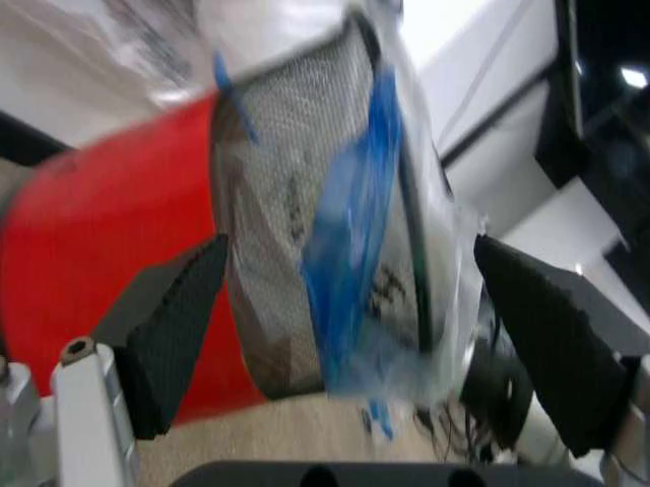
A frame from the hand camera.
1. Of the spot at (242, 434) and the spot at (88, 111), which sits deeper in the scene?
The spot at (242, 434).
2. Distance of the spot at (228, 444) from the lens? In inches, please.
22.0 inches.
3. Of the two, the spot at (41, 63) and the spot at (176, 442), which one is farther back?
The spot at (176, 442).
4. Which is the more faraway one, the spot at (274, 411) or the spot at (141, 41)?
The spot at (274, 411).
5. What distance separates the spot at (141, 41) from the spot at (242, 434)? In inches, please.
19.3 inches.
